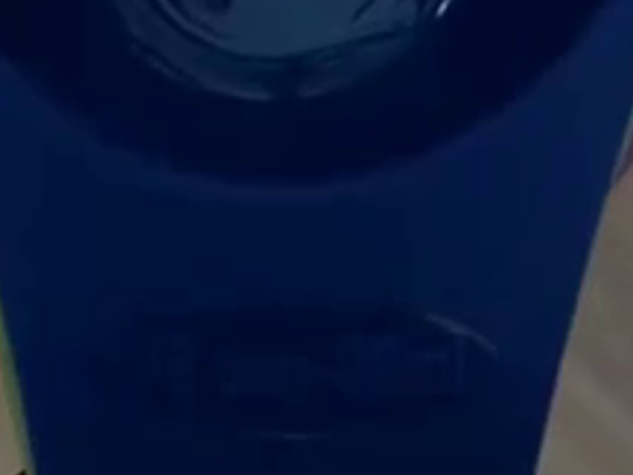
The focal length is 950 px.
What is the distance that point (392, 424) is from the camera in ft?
0.222

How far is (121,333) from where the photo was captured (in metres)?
0.063

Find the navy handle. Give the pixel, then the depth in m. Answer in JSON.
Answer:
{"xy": [290, 406], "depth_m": 0.067}

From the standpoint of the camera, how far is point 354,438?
0.223ft

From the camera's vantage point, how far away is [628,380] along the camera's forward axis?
143mm

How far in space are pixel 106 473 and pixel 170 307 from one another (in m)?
0.014

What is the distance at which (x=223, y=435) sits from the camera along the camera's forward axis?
0.067 metres

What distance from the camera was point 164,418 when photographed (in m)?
0.066

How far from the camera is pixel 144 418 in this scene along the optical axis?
6.6cm

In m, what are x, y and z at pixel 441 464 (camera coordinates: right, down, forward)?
(0.009, 0.016, 0.069)

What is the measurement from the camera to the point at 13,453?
13.3 centimetres

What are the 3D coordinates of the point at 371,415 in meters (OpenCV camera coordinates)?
(0.004, 0.013, 0.067)
